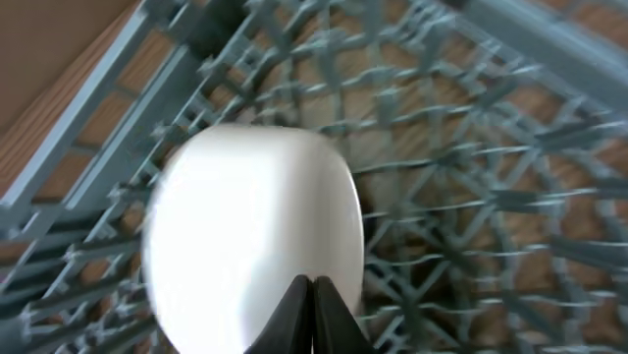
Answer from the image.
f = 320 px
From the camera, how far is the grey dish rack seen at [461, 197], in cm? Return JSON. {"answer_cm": 24.0}
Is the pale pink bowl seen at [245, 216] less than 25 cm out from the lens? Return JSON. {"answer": true}
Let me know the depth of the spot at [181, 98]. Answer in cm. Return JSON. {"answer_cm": 26.3}
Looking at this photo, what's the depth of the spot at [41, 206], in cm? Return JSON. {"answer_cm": 24.2}
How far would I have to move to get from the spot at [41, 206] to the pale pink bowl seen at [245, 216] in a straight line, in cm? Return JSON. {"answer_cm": 21.8}
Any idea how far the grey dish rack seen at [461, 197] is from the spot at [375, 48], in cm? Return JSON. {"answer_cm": 13.7}
